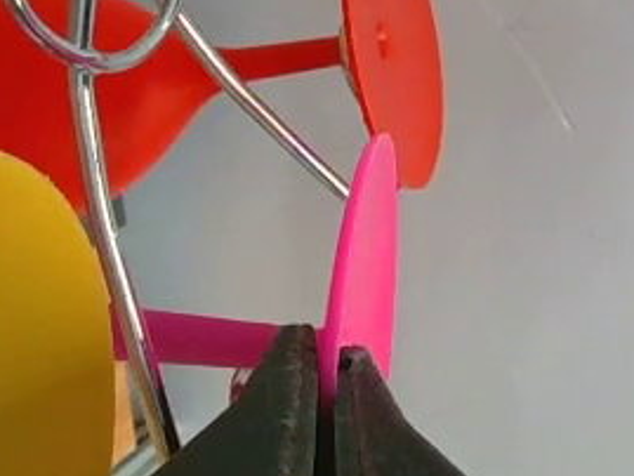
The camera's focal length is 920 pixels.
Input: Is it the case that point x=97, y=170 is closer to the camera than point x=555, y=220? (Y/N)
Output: Y
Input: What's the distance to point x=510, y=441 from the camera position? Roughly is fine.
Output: About 27 inches
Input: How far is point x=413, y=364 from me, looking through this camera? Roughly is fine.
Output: About 27 inches
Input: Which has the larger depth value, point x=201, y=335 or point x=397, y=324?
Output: Point x=397, y=324
